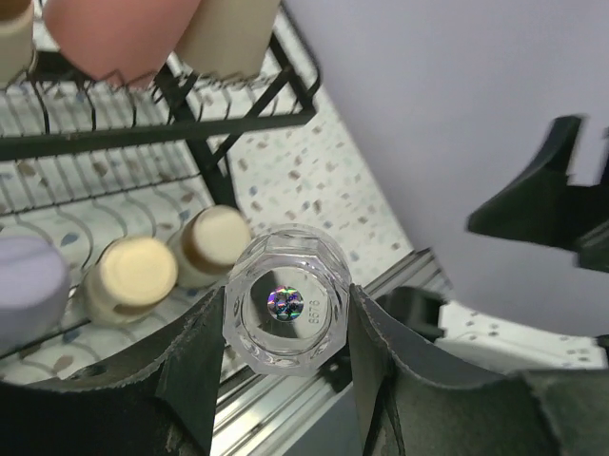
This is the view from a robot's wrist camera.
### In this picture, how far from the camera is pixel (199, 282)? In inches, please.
16.3 in

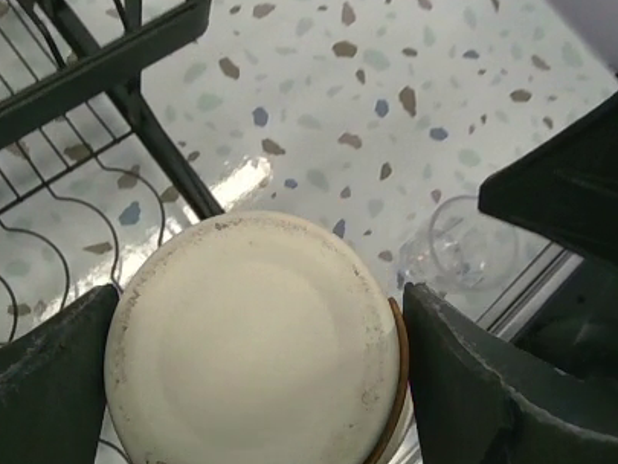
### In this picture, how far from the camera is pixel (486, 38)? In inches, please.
20.4 in

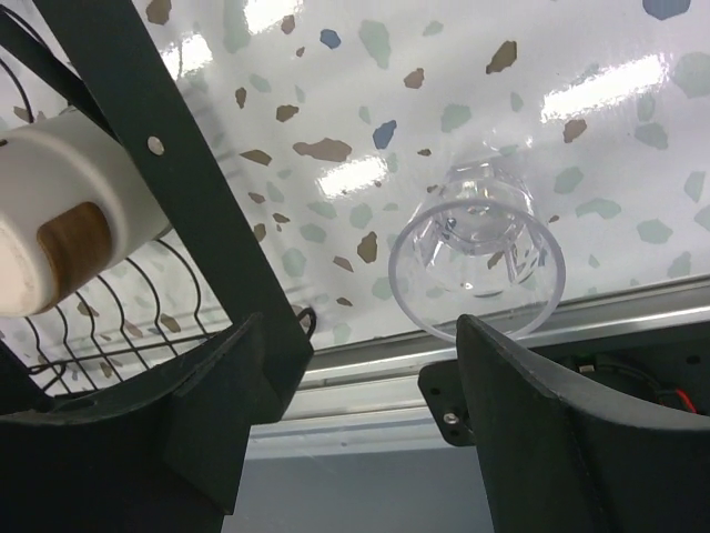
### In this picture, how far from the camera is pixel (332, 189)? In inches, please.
9.3 in

